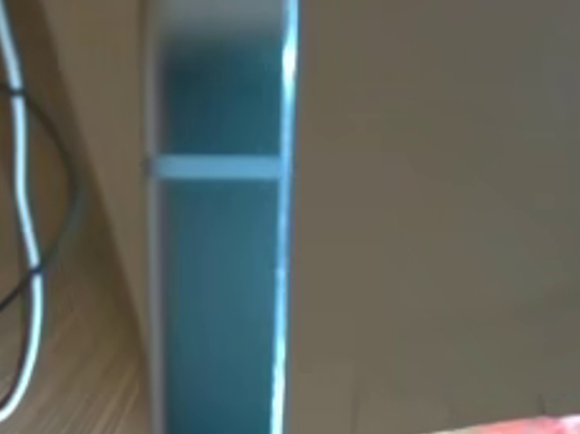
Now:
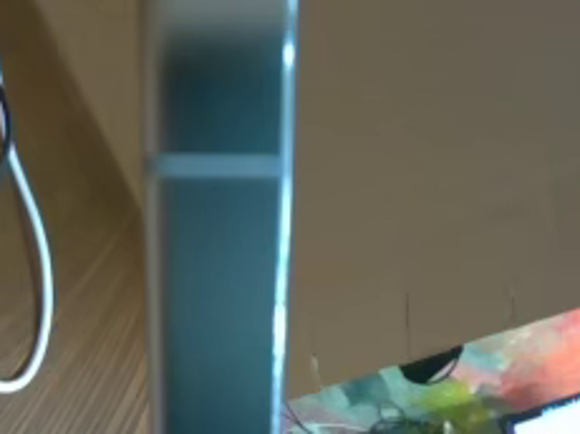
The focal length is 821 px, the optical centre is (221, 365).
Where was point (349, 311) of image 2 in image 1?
[302, 391]
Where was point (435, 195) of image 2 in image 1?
[398, 298]
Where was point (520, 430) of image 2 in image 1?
out of view
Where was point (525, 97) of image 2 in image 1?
[491, 225]
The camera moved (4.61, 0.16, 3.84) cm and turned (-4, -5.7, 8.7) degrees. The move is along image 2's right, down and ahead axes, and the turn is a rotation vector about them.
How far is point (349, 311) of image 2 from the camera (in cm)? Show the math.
Match in image 1: (302, 391)
Lens distortion: small
Without the rotation = (302, 391) rotated by (4, 5.7, -8.7) degrees = (384, 315)
Parallax in x = 384 − 349 = 35 px
Pixels from centre = 384 − 221 = 163 px
Depth = (focal length × move right − pixels from centre × move ahead) ÷ parallax = (821 × 4.61 − 163 × 3.84) ÷ 35 = (3784.81 − 625.92) ÷ 35 = 3158.89 ÷ 35 = 90.3 cm
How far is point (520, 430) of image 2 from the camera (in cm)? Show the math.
Match in image 1: out of view, so can't triangulate
Depth ≈ 237.8 cm
